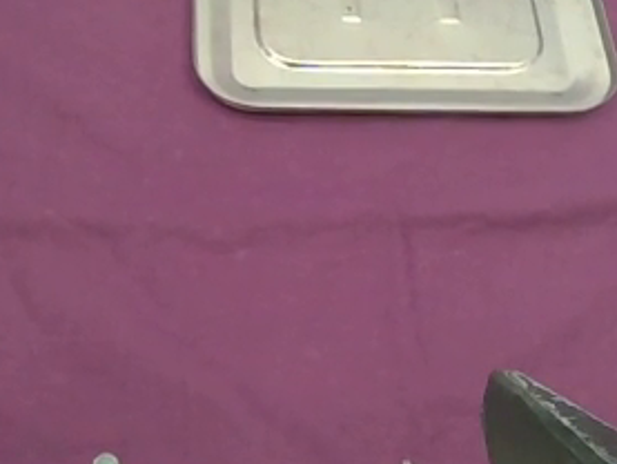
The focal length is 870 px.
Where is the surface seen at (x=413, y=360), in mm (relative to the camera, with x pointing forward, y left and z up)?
(419, -50, -62)

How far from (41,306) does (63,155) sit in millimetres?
86

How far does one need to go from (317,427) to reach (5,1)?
300 millimetres

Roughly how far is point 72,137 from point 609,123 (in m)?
0.299

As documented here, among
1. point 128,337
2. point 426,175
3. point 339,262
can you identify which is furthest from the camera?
point 426,175

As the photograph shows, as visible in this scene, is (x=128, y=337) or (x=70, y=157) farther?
(x=70, y=157)

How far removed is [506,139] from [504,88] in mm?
34

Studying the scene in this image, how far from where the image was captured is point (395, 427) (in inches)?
15.85

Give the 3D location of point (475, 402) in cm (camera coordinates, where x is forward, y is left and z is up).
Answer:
(41.3, -7.9, -8.1)

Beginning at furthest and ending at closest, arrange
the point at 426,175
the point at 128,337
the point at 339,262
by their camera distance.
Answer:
the point at 426,175
the point at 339,262
the point at 128,337

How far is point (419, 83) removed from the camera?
49.5 cm

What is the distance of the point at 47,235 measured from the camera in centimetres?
42.8

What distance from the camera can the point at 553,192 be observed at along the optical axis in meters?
0.472

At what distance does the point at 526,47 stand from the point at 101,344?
0.299 metres

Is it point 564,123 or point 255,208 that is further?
point 564,123

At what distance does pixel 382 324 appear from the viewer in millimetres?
426

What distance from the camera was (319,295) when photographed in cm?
42.9

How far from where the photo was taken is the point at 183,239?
435 millimetres

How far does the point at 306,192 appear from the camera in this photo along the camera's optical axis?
455mm

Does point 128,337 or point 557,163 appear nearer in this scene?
point 128,337

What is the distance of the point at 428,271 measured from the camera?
0.442 metres

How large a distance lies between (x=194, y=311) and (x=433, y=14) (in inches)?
9.24

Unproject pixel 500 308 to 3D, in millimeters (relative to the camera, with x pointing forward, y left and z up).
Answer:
(437, -95, -39)
